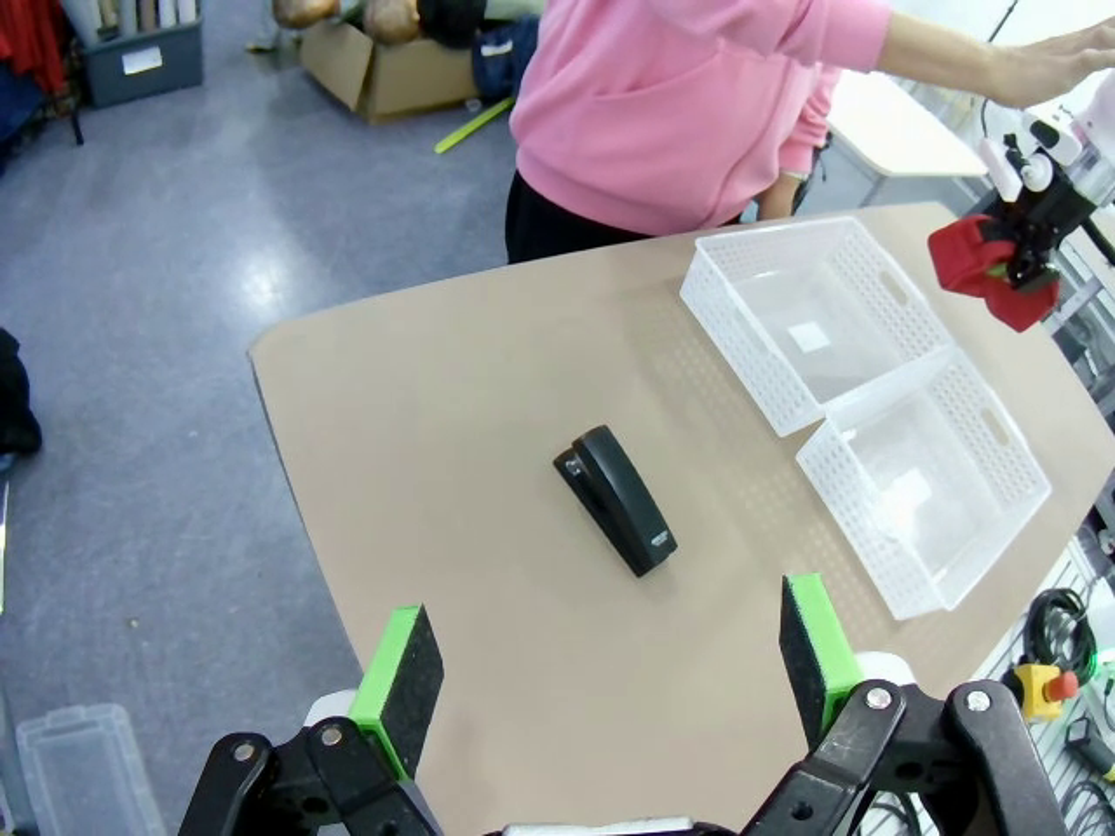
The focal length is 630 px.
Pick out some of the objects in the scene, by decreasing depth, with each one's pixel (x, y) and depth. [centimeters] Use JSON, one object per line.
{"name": "blue bag", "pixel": [500, 56], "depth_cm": 205.2}
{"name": "cardboard box", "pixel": [373, 80], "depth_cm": 190.7}
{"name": "gray storage bin", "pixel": [119, 70], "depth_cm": 177.4}
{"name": "white table", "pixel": [885, 128], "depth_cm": 116.1}
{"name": "white table", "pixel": [1074, 570], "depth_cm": 81.4}
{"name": "white plastic basket", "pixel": [807, 314], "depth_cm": 70.8}
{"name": "white plastic basket", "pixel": [927, 476], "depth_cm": 63.1}
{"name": "red emergency stop button", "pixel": [1063, 688], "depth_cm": 58.3}
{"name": "black stapler", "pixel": [596, 467], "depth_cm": 46.9}

